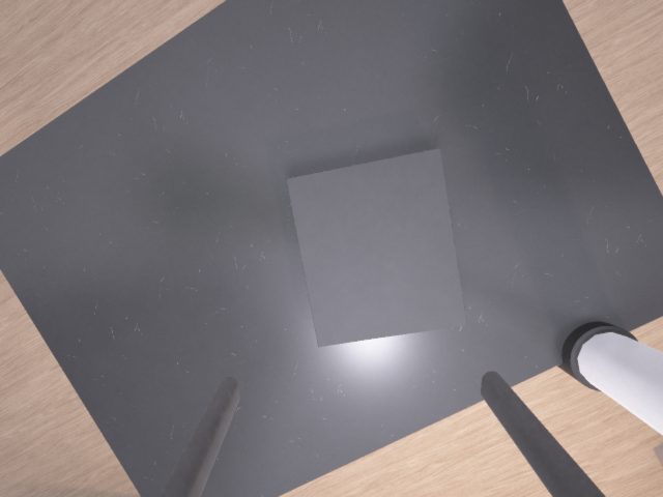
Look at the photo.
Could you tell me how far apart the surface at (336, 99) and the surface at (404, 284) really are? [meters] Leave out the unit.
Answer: 0.264
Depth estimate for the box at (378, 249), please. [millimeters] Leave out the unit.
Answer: 392
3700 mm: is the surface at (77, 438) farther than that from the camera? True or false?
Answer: false
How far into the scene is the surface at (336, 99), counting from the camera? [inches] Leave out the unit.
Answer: 16.2
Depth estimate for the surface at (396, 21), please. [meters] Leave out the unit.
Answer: 0.396
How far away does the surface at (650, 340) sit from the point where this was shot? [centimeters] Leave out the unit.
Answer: 130.5
